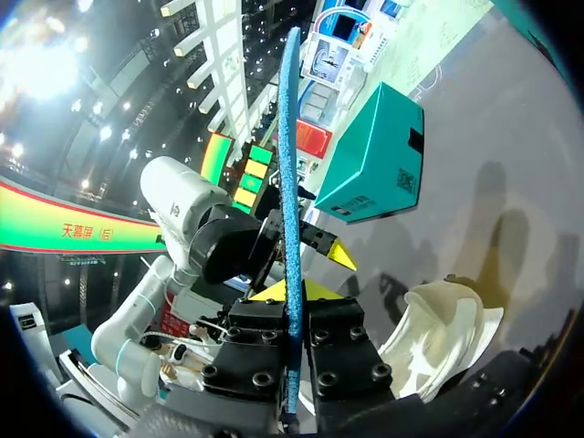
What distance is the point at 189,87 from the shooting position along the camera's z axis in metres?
4.60

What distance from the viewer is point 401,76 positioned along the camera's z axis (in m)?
2.42

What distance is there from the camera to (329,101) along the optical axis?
6.80 metres

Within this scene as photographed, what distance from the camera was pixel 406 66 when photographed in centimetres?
229.4

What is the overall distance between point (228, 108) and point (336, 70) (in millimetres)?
4324

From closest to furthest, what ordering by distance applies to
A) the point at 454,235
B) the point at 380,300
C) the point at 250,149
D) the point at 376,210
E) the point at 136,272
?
the point at 454,235
the point at 380,300
the point at 376,210
the point at 136,272
the point at 250,149

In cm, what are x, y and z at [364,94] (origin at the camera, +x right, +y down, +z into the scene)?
(196.4, -332.6, 460.5)

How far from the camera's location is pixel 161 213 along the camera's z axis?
0.24 m

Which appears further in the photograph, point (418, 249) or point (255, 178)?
point (255, 178)

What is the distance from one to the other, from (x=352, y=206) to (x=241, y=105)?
8215mm

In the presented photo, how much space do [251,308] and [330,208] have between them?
542 millimetres

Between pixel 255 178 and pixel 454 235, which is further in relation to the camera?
pixel 255 178

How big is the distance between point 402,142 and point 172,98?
258.69 inches

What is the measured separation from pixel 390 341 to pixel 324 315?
0.497 feet

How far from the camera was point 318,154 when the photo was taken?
7251 millimetres

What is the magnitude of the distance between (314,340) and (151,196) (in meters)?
0.32

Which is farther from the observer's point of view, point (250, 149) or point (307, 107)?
point (250, 149)

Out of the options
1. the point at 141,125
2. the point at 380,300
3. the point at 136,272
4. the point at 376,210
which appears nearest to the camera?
the point at 380,300

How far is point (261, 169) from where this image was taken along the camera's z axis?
7.94m

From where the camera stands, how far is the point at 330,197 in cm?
50.3

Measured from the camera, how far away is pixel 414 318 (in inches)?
5.76

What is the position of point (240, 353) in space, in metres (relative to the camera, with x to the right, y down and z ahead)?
(-0.021, 0.054, 0.056)

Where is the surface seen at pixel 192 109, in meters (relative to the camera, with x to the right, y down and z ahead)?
(-3.597, -3.491, 5.399)
